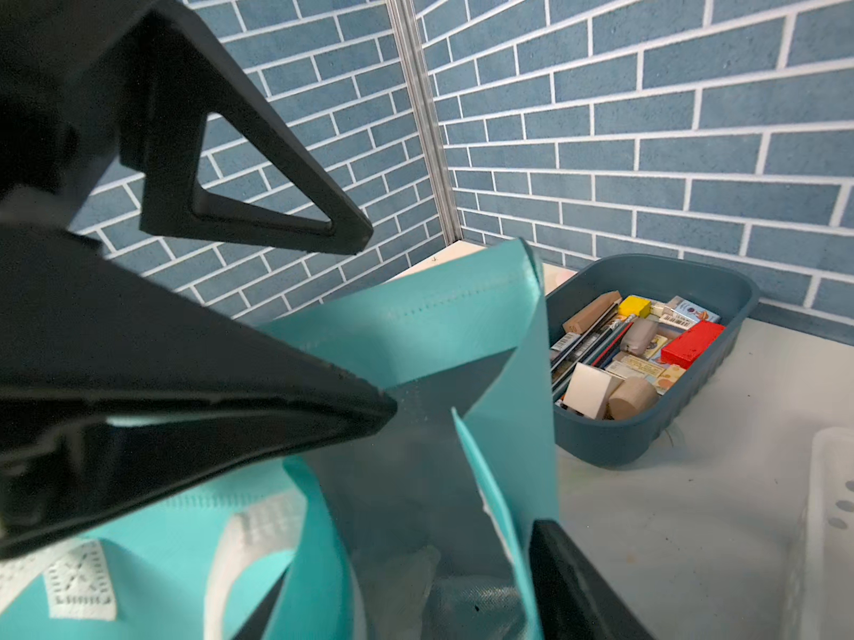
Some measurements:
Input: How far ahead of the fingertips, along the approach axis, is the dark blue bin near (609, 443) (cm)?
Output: Close to 15.2 cm.
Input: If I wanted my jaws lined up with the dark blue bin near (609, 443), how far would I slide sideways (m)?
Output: Around 0.139 m to the right.
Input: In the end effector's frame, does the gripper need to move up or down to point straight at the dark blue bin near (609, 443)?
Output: Go down.
